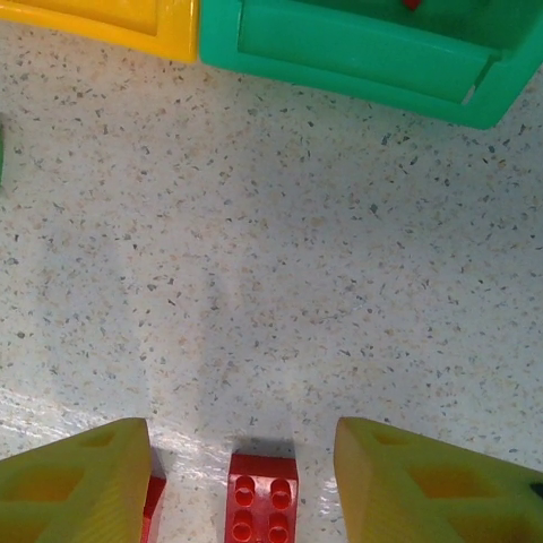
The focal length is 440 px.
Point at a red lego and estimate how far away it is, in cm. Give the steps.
Pixel: (264, 499)
Opposite edges: (226, 496), (296, 500)
Size in pixels = √((296 - 226)² + (500 - 496)²) = 70 px
Physical size ≈ 3.1 cm
Distance = focal length × physical size / size in pixels = 440 × 3.1 / 70 = 19.5 cm
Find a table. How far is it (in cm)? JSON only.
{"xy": [199, 385], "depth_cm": 21.4}
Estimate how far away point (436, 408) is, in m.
0.208
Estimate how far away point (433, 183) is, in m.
0.202
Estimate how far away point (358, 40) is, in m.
0.161
